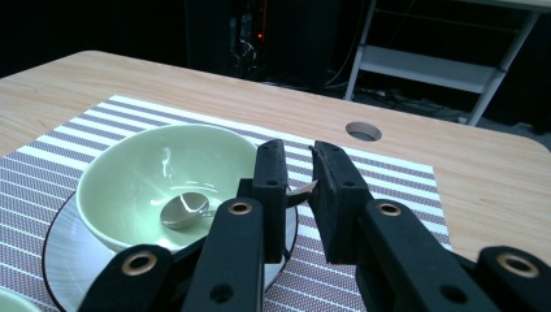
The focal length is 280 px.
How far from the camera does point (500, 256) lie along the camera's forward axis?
2.27 inches

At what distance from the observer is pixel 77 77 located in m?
0.46

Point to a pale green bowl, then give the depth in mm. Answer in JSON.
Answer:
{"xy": [131, 164], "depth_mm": 217}

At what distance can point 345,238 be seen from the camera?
0.08m

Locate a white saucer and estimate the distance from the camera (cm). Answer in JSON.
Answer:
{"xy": [61, 251], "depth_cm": 19.0}

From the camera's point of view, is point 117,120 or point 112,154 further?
point 117,120

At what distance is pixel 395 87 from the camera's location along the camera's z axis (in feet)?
6.64

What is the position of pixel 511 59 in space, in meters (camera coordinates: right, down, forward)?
(1.203, -0.492, 1.424)

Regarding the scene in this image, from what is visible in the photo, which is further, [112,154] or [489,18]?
[489,18]

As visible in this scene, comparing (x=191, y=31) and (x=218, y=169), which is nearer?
(x=218, y=169)

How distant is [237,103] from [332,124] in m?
0.14

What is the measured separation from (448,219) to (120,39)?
1.44m

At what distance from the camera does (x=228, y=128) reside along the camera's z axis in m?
0.37

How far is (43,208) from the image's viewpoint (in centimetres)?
24.8

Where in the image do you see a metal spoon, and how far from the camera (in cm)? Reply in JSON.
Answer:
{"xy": [182, 209], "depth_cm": 21.4}

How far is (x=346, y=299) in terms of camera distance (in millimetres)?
203

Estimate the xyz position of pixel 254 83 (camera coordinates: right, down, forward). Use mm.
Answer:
(-35, -124, 487)

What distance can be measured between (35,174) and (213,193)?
19.0 cm

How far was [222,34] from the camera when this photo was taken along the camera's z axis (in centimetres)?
142.7

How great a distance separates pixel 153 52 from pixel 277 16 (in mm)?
838
